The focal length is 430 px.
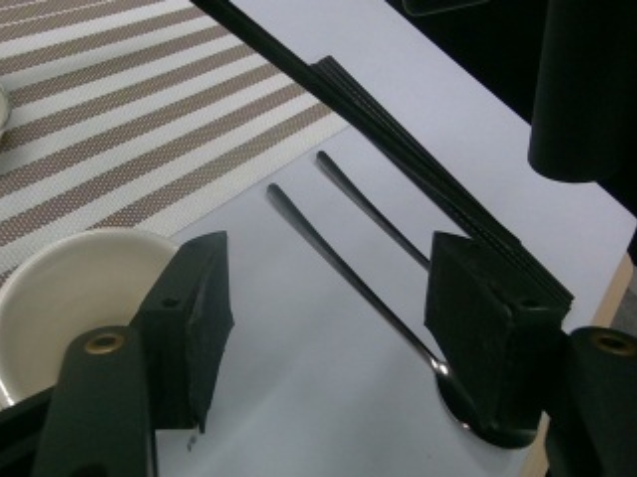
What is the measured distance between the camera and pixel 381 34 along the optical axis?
14.71 inches

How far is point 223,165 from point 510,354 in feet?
0.659

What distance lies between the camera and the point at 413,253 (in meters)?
0.268

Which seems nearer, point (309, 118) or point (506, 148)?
point (309, 118)

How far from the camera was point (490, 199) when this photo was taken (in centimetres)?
31.9

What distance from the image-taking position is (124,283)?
0.146 meters

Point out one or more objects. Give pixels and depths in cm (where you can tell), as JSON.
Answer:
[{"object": "metal spoon", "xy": [343, 261], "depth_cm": 24.5}, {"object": "chopstick", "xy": [383, 130]}]

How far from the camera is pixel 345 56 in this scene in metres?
0.339

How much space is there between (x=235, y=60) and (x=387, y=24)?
0.165m

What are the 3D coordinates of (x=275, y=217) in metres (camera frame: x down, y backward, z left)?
(-0.012, -0.241, 0.024)

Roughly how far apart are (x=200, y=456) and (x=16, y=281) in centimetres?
10.2

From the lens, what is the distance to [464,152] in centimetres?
33.6

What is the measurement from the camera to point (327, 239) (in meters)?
0.248

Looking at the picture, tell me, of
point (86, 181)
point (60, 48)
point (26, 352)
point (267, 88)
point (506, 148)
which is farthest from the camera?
point (506, 148)

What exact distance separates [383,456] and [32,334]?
156mm

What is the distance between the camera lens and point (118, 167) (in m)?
0.218

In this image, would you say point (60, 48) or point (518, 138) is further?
point (518, 138)

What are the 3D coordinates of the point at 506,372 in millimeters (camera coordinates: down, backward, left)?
(23, -75, -32)
